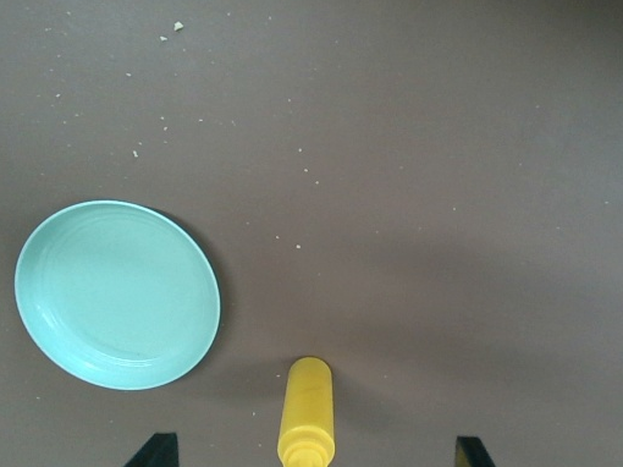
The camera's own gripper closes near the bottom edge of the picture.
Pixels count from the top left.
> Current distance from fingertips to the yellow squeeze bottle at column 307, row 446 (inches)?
Roughly 9.2 inches.
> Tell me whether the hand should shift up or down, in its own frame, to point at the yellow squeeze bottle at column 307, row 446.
Down.
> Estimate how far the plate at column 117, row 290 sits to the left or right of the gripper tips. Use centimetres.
Left by 22.7 centimetres.
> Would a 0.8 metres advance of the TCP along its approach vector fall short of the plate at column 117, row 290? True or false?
False.
